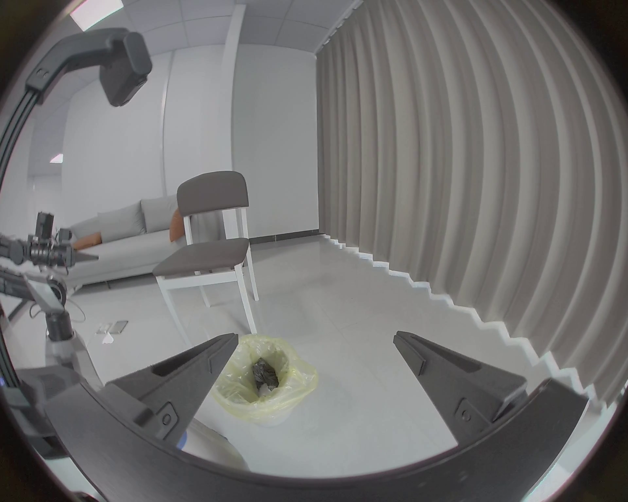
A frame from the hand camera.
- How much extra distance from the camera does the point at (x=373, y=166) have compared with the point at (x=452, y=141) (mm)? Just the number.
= 487
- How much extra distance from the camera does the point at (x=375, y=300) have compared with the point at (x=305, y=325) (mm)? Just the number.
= 204
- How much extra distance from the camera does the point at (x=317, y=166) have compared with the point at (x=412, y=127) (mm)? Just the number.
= 852
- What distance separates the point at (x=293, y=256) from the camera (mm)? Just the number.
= 1637
